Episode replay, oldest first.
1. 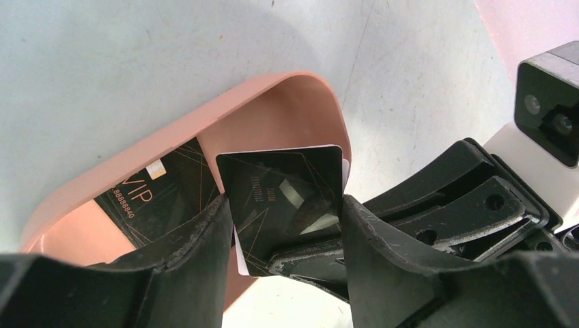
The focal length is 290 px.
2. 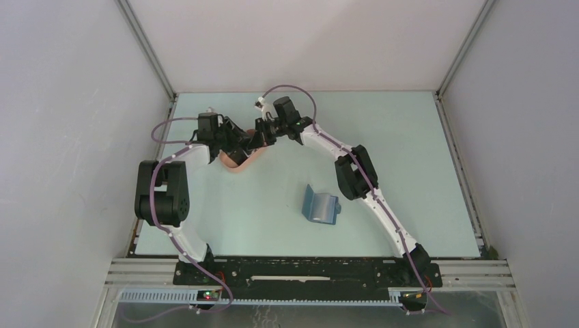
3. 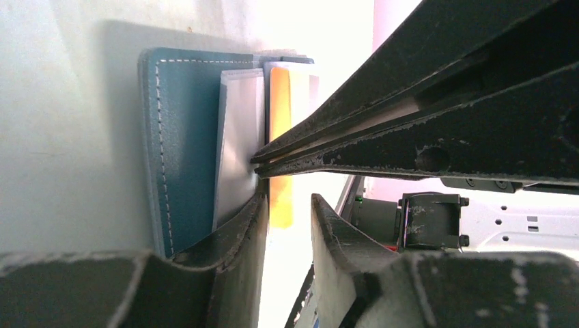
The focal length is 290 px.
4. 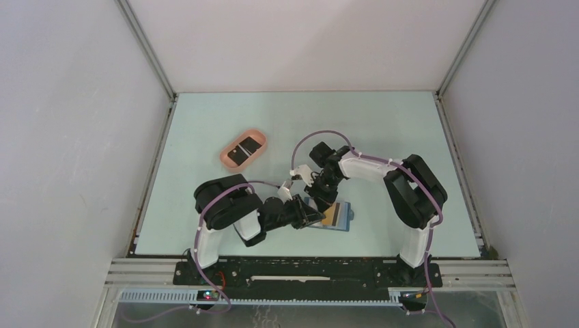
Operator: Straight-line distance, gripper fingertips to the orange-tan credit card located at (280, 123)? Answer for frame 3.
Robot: The orange-tan credit card located at (280, 123) is 3.9 cm away.
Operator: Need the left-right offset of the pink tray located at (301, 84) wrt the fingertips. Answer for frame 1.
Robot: 0.9 cm right or so.
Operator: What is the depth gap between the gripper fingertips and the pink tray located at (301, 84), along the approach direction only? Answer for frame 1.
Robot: Estimated 8.0 cm.
